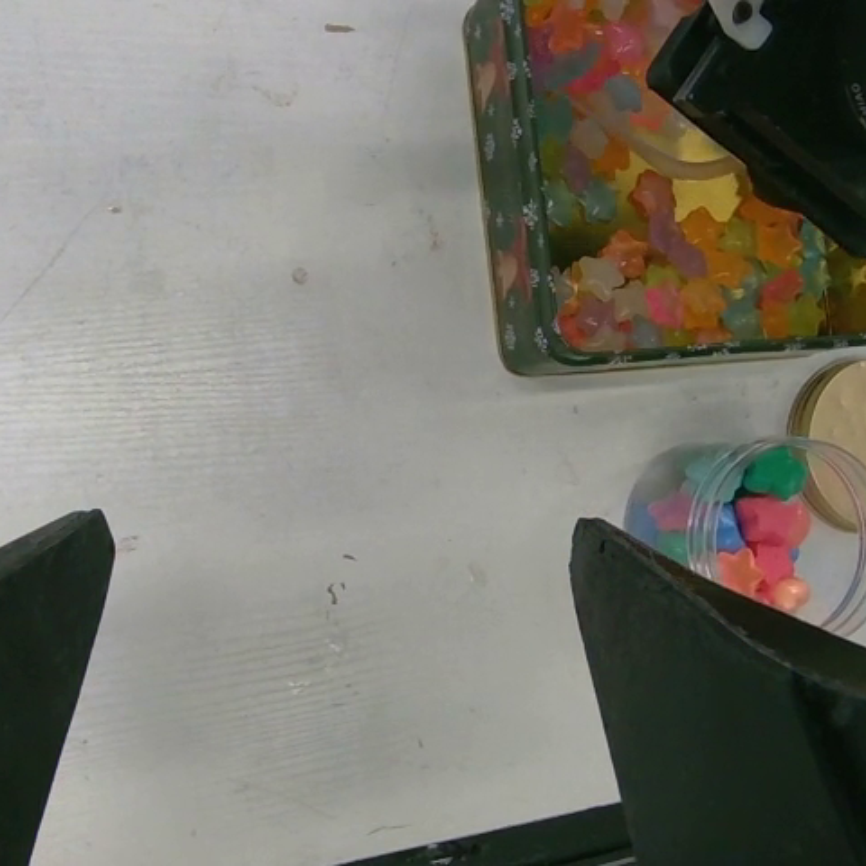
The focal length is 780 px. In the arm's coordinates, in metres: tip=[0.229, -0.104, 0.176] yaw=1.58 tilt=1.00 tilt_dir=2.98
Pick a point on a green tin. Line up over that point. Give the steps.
Green tin: at (493, 199)
Going straight down, the gripper lands at: (254, 521)
Gap right in the image ≈ 0.096 m
Gap up in the image ≈ 0.135 m
Image right, in the arm's axes = (cos(yaw), sin(yaw)) = (cos(1.58), sin(1.58)) = (-0.009, 1.000)
Image up, in the arm's axes = (-sin(yaw), cos(yaw)) = (-1.000, -0.009)
Move = gap right × image right + gap up × image up = 0.096 × (-0.009, 1.000) + 0.135 × (-1.000, -0.009) = (-0.136, 0.095) m
Goal = tip + move = (0.229, -0.104) + (-0.136, 0.095) = (0.093, -0.009) m
Length of the move = √((-0.136)² + 0.095²) = 0.166 m
Lined up to begin with (within 0.02 m)? 0.166 ≥ 0.02, so no
